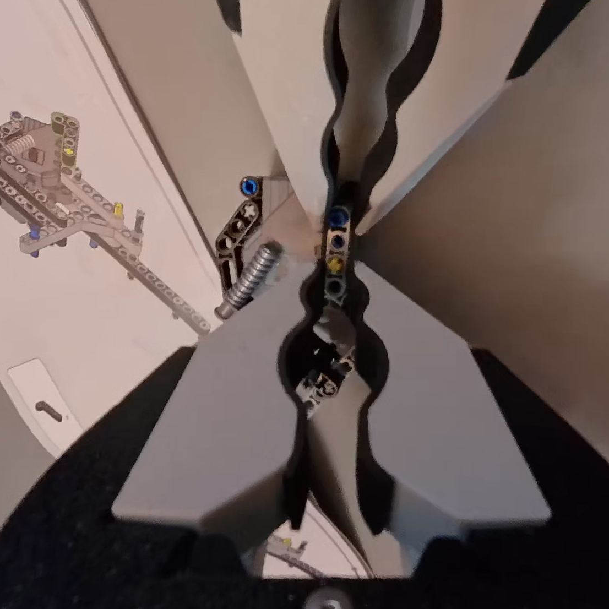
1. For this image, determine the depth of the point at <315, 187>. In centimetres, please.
around 12.9 centimetres
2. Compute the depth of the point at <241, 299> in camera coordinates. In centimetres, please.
around 16.3 centimetres
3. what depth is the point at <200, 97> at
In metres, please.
around 0.175 metres
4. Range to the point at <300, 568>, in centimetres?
around 24.6 centimetres
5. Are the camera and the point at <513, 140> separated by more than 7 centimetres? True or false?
true
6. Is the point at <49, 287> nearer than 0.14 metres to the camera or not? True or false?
false
